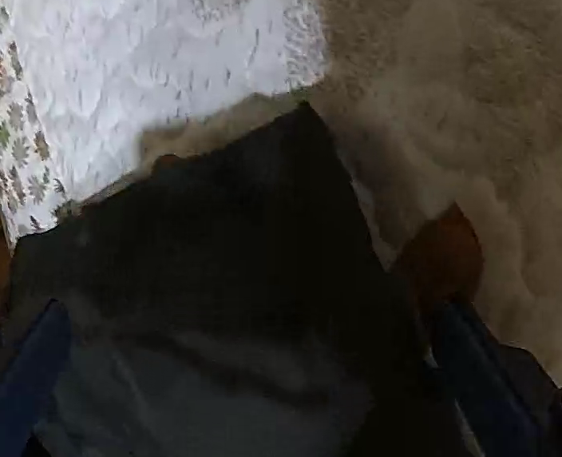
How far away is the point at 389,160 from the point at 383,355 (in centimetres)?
4.9

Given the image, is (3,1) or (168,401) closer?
(168,401)

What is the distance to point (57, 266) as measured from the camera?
0.157 metres

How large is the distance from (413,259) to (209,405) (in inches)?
2.73

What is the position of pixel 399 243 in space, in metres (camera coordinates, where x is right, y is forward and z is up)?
(0.031, 0.127, -0.004)

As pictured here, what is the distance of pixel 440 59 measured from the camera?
0.106 m

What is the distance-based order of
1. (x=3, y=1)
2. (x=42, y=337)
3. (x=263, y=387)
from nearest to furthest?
(x=42, y=337)
(x=263, y=387)
(x=3, y=1)

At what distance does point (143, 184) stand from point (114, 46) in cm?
5.0

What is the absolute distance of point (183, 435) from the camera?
14.1 centimetres

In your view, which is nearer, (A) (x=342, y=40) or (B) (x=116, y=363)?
(A) (x=342, y=40)

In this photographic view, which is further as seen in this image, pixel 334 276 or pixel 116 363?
pixel 116 363

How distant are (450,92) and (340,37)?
0.031m

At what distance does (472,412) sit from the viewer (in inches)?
3.74

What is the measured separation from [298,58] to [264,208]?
40 millimetres

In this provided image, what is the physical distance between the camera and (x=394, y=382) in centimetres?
11.8

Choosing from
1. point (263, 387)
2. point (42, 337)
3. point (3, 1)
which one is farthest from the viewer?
point (3, 1)

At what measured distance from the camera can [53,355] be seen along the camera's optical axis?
106 mm

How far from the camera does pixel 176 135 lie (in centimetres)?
14.9

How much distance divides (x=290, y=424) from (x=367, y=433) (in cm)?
2.0

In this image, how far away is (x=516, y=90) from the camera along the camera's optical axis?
10.0cm

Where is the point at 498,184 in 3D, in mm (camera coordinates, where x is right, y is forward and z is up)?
(52, 109, 9)

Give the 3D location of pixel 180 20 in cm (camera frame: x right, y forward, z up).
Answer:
(-3.0, 13.5, 6.2)

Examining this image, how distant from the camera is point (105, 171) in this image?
171 millimetres
